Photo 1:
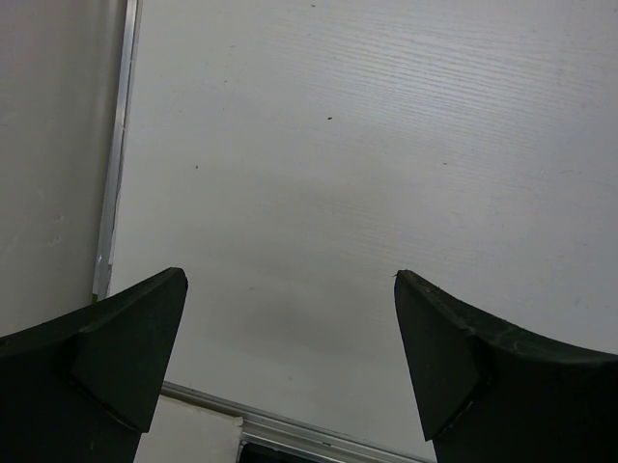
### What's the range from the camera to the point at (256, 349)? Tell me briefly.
39.6 cm or so.

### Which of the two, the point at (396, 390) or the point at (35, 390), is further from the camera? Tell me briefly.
The more distant is the point at (396, 390).

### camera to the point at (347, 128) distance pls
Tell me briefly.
Depth: 33.9 cm.

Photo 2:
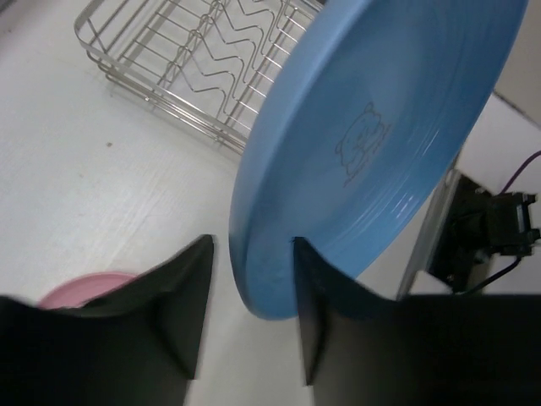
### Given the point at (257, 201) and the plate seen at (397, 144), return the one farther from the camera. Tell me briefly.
The plate seen at (397, 144) sits farther back.

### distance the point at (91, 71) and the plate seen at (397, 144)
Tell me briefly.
44.0 cm

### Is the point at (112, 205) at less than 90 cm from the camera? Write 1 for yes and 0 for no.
1

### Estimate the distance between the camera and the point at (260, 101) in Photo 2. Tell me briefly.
Looks like 52.1 cm.

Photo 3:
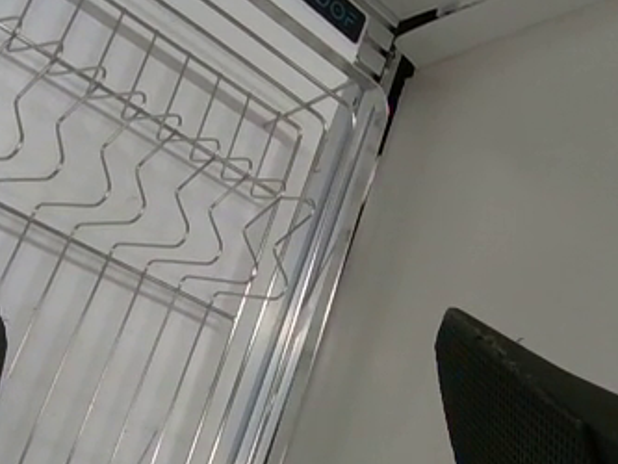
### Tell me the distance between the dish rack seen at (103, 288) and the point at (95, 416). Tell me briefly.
Straight line: 9.1 cm.

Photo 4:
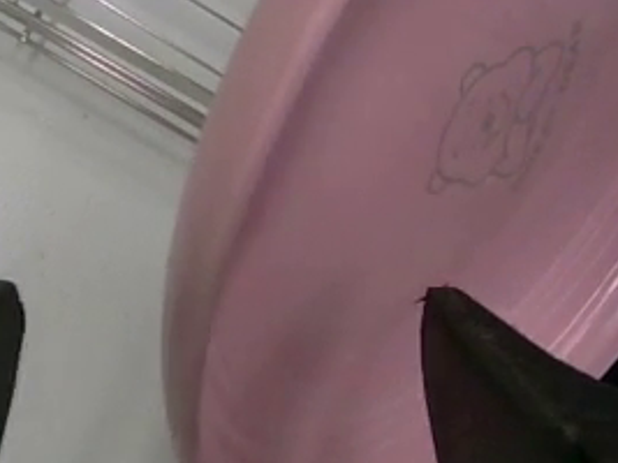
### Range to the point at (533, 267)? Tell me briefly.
Approximately 24.2 cm.

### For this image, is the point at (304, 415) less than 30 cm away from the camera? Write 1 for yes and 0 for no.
1

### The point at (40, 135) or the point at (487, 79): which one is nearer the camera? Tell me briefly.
The point at (487, 79) sits closer.

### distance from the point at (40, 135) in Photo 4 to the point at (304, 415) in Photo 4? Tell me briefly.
That's roughly 31.6 cm.

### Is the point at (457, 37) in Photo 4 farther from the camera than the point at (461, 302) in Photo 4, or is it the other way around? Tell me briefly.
I think the point at (457, 37) in Photo 4.

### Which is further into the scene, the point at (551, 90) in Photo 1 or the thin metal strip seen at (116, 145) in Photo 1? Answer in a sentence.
The thin metal strip seen at (116, 145) in Photo 1 is more distant.

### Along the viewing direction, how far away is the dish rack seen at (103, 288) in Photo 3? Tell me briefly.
About 51.6 cm from the camera.

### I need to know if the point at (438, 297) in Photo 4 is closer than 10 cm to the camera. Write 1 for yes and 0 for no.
0

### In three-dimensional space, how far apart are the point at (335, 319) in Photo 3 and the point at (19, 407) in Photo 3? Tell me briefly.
They're about 30.2 cm apart.

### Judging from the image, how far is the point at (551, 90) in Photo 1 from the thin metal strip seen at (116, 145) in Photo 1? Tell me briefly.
Looks like 40.1 cm.

